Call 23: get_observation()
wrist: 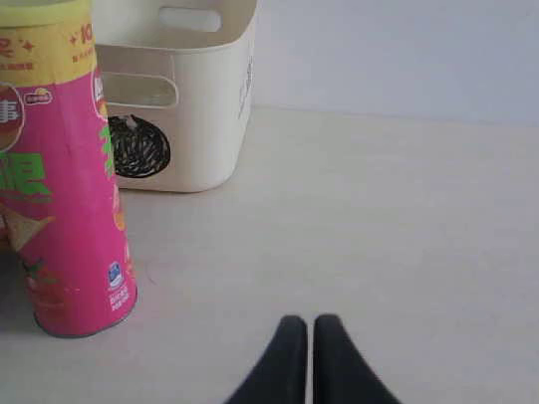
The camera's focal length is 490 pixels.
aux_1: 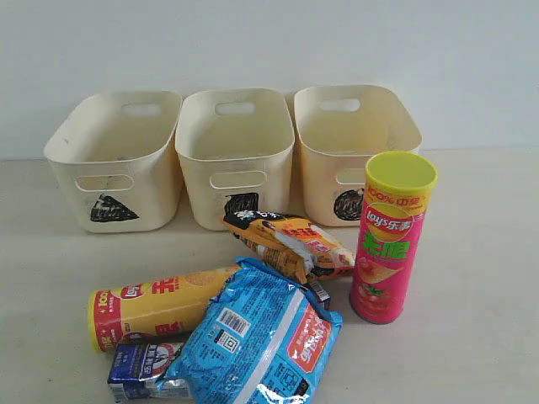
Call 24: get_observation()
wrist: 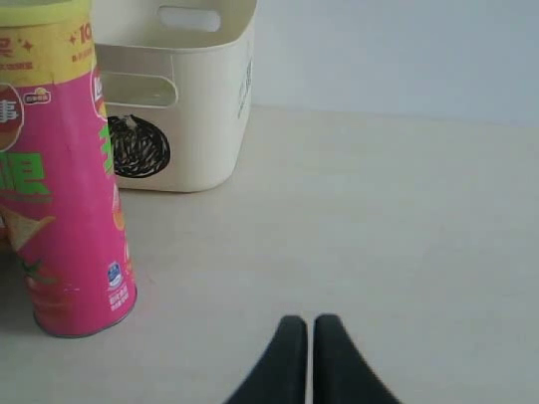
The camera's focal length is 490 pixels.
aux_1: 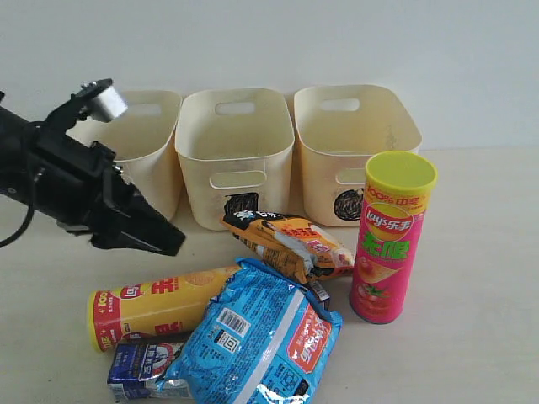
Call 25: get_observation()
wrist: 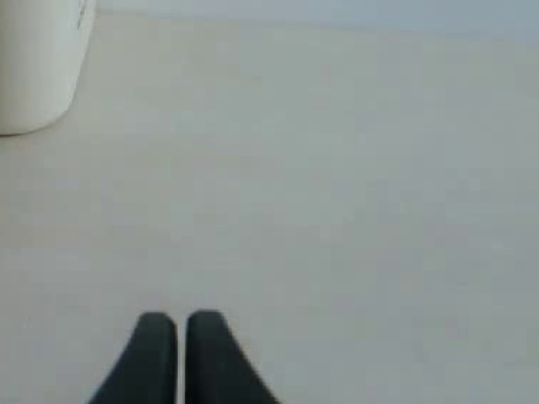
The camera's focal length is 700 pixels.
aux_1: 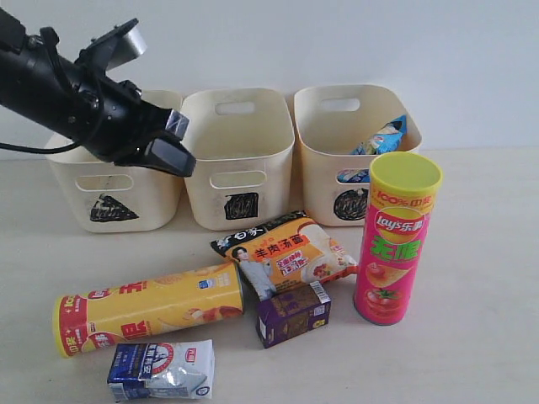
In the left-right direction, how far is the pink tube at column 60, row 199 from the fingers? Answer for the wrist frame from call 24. 5.4 inches to the left
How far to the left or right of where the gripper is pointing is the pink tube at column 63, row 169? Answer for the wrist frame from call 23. 5.1 inches to the left
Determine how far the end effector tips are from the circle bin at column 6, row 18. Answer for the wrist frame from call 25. 13.3 inches
